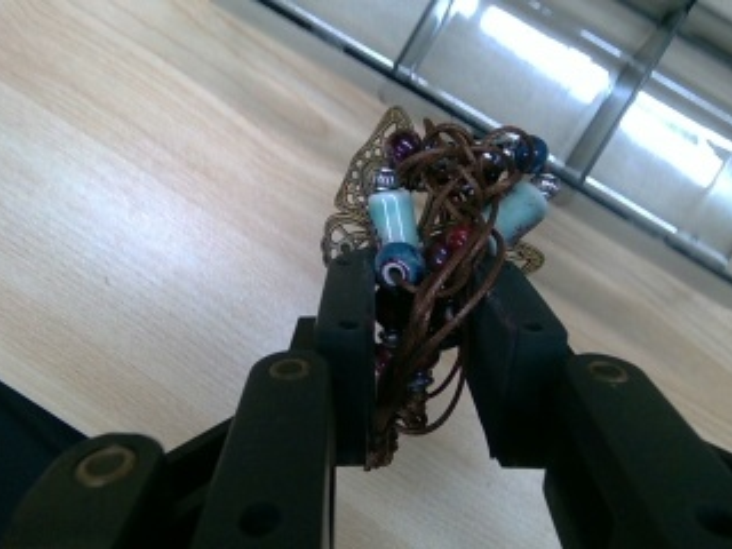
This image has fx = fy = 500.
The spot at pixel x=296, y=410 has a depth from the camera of 6.4cm.
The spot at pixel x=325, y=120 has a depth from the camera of 16.1cm.
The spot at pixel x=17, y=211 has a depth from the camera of 17.2cm.
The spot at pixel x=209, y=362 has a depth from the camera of 17.1cm.
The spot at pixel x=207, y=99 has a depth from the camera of 16.3cm.
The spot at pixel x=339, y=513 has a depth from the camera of 17.3cm.
